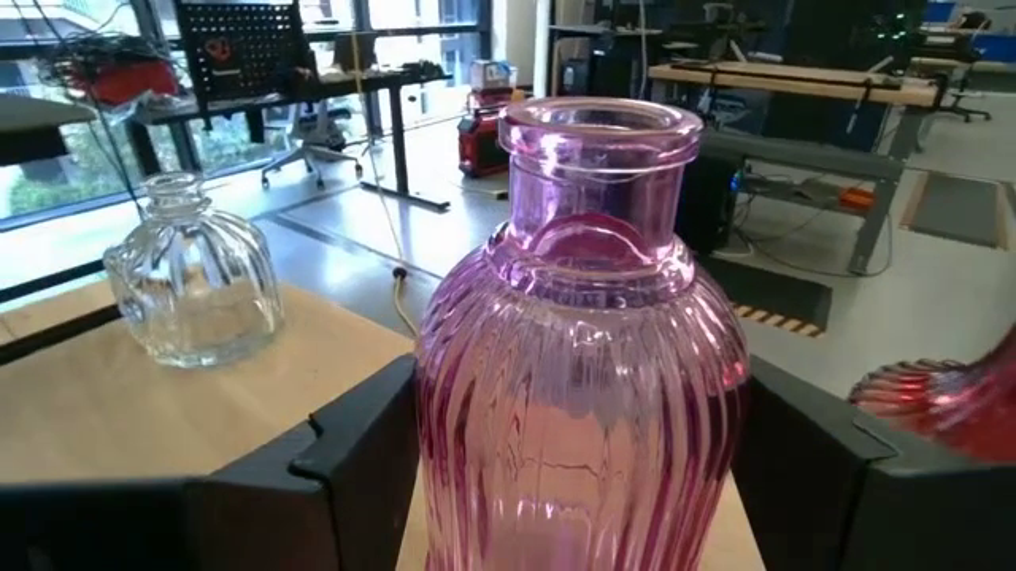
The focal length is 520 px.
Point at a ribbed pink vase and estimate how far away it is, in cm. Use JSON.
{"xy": [583, 371], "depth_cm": 7.8}
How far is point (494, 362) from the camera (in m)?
0.08
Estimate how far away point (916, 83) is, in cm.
216.7
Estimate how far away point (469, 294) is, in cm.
9.0
